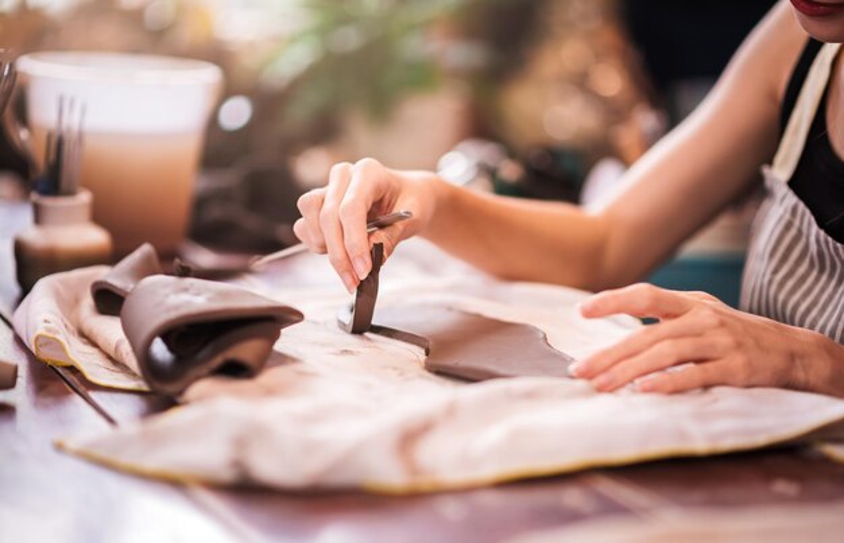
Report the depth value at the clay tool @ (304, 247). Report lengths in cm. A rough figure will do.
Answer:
118
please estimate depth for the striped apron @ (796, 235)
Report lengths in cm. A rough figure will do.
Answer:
131
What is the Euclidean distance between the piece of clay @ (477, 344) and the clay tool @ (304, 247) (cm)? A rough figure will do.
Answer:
16
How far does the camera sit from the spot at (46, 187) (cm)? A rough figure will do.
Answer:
133
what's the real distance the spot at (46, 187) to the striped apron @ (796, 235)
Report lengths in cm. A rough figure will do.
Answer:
62
